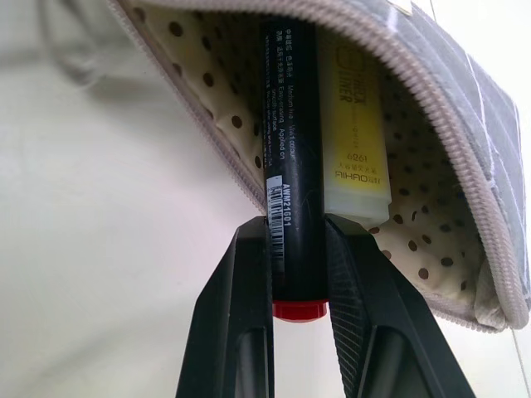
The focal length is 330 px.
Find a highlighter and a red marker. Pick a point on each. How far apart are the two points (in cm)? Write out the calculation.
Highlighter: pixel (354, 133), depth ≈ 10.4 cm
Red marker: pixel (290, 157), depth ≈ 9.3 cm
Difference across the image ≈ 2.3 cm
Depth difference = 10.4 − 9.3 = 1.1 cm
Distance = √(difference across the image² + depth difference²) = √(2.3² + 1.1²) = 2.5 cm
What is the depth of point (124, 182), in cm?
12.9
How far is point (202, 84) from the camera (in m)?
0.10
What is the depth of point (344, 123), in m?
0.10
